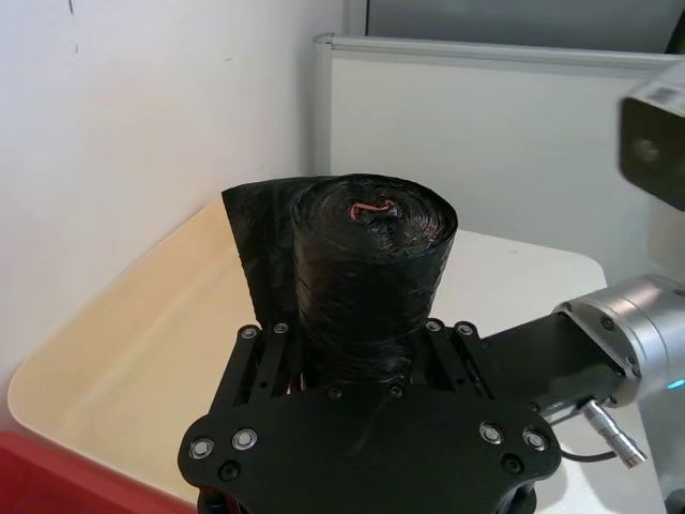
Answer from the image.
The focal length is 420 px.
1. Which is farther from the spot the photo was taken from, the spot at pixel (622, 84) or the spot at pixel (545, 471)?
The spot at pixel (622, 84)
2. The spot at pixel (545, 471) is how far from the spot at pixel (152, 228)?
44.1 cm
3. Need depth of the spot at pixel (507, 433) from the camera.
11.5 cm
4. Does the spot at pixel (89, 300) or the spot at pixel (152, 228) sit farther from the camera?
The spot at pixel (152, 228)
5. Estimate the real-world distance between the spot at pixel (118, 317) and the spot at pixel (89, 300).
4.0 cm
